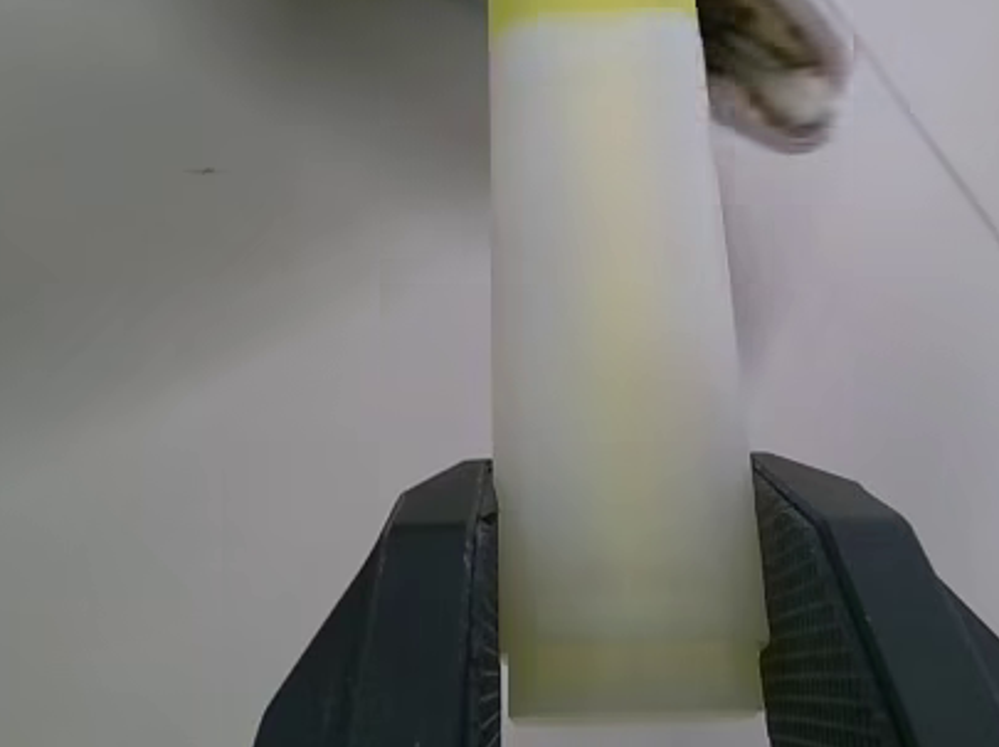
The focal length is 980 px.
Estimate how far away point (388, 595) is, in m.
0.070
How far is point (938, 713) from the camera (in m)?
0.061
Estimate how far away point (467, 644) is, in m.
0.066
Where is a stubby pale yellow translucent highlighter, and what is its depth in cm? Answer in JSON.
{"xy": [622, 464], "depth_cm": 8.8}
